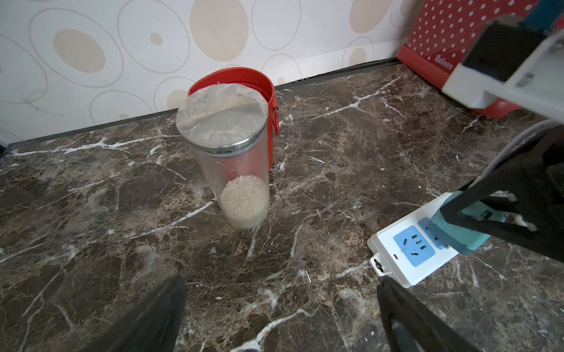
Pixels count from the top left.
Only counting the approach direction, the jar @ (222,115) is forward of the fingertip plane by 0.089 metres.
Only counting the approach direction, the teal charger plug @ (465,240) is forward of the fingertip plane by 0.078 metres.
In the photo, the teal charger plug @ (465,240) is found to the right of the gripper.
To line the gripper up with the jar @ (222,115) in its own frame, it must move 0.059 metres up.
